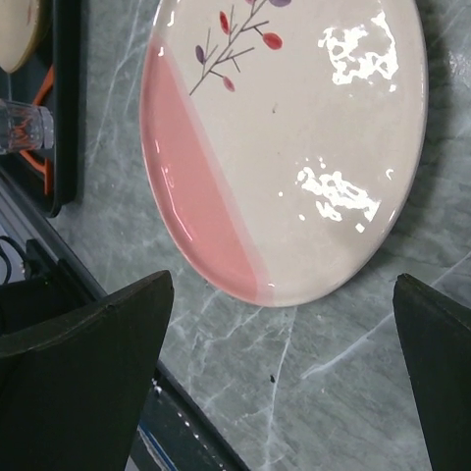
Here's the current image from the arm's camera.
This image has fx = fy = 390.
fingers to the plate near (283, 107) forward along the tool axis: 97 mm.
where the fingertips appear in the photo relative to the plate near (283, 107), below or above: Below.
